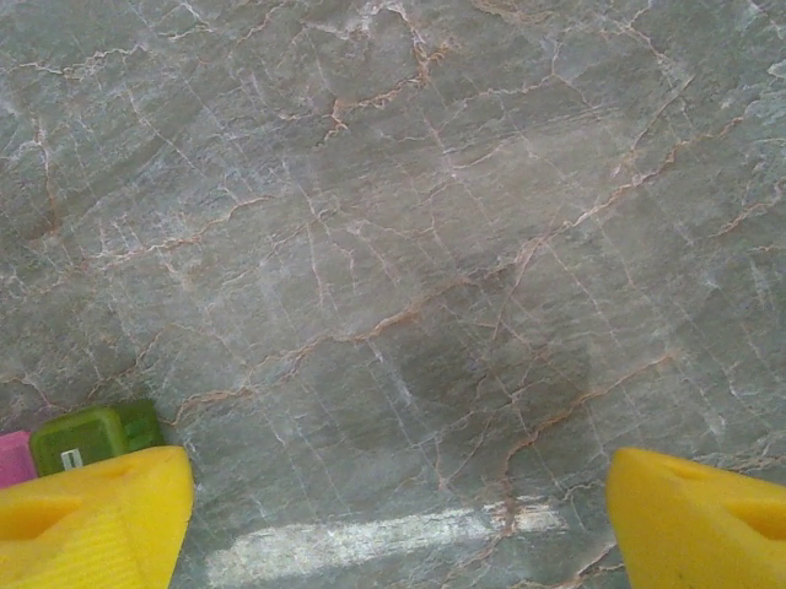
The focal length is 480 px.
Q1. In the approach direction, what's the distance between the fingertips and the white label at 75,454, in mm?
A1. Approx. 38 millimetres.

Q2. In which lateral direction, left or right, does the white label at 75,454 sit relative to the gripper?
A2. Left.

